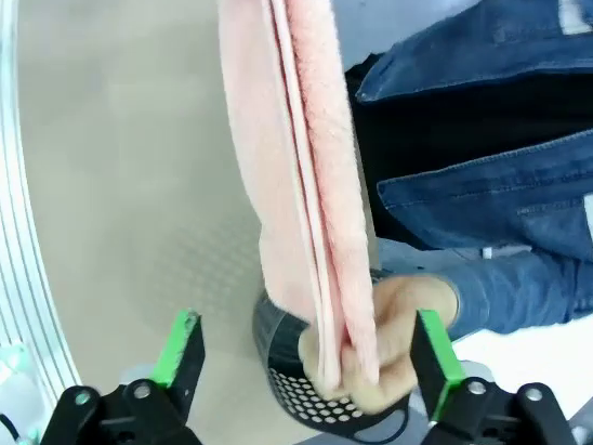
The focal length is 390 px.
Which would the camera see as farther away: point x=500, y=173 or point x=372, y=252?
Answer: point x=372, y=252
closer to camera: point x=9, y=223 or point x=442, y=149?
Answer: point x=442, y=149
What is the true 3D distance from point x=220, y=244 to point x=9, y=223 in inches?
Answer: roughly 17.8 inches
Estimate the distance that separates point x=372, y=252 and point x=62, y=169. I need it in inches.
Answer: roughly 22.8 inches
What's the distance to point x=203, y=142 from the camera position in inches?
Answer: roughly 24.9 inches
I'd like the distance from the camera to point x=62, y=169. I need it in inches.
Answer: roughly 21.8 inches
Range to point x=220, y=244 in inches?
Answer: roughly 25.5 inches
